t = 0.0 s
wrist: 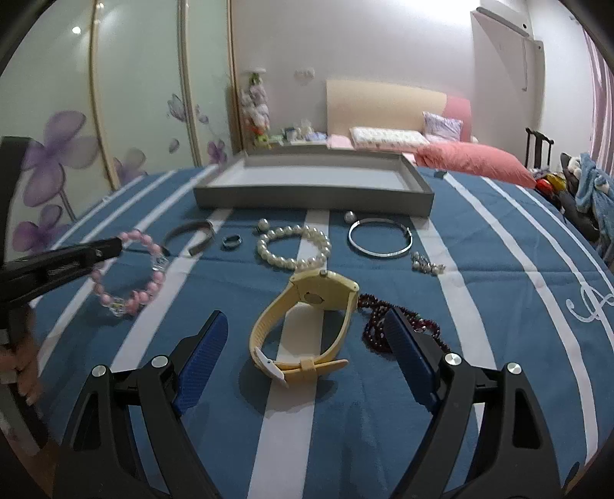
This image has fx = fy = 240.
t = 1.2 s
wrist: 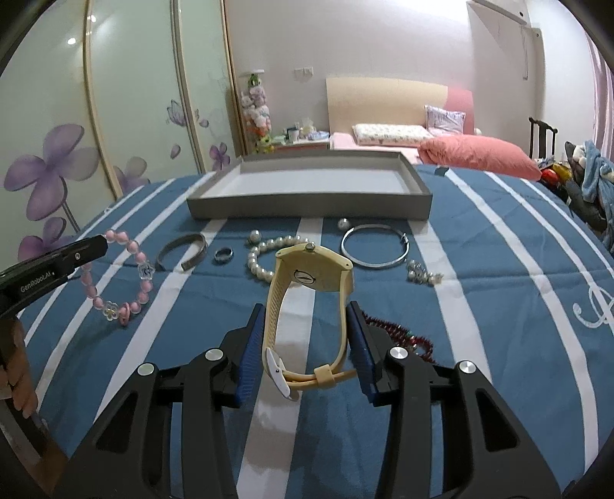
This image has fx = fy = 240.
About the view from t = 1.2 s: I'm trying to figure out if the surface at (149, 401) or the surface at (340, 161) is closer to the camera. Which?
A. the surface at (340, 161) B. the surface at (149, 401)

B

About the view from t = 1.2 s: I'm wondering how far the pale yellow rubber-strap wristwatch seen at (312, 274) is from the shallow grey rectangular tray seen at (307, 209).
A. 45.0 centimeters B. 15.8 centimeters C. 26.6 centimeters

B

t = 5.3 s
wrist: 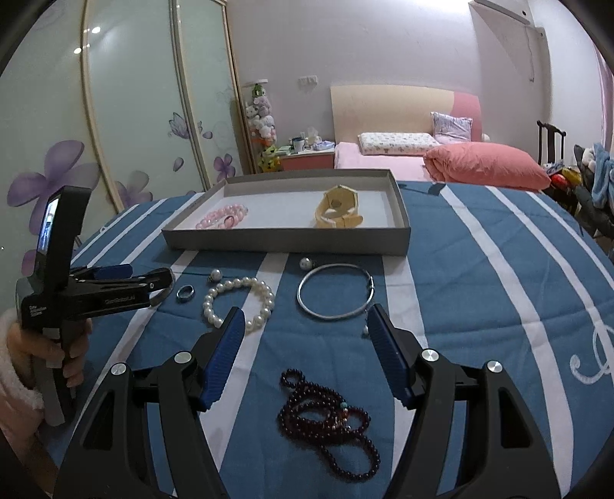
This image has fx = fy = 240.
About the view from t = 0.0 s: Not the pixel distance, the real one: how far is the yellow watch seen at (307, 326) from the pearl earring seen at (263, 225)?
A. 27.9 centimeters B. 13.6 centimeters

B

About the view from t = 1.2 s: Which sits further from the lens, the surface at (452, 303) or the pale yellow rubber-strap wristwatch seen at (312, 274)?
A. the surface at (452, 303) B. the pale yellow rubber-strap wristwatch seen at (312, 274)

A

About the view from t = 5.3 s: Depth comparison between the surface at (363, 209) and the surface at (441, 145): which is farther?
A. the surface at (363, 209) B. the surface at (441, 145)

B

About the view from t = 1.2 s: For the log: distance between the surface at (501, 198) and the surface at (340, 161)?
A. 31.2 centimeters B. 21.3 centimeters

A

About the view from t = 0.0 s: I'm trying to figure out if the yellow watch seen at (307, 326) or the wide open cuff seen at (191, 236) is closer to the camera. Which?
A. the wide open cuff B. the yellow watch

B

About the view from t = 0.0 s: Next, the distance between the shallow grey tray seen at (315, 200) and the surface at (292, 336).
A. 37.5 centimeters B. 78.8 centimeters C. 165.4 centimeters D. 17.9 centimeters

D

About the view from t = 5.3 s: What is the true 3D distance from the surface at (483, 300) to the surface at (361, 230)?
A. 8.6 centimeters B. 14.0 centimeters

B

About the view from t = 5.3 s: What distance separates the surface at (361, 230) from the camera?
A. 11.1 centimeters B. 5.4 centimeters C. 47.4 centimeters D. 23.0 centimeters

D

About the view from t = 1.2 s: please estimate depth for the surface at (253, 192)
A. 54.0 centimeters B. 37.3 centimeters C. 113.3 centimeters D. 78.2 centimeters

B

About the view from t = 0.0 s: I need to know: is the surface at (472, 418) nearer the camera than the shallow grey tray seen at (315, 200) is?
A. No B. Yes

B

